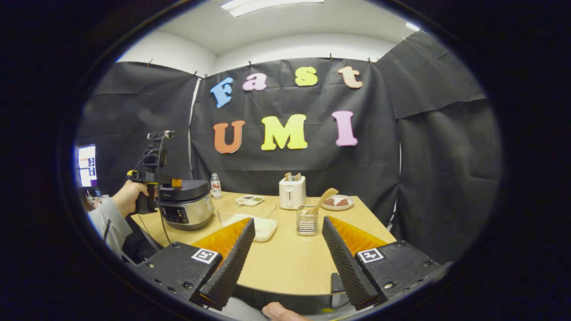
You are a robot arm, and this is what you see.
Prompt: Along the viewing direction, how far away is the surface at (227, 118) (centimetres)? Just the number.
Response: 114.4

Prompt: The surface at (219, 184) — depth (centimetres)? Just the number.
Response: 88.3

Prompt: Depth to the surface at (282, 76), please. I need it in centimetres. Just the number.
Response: 108.4

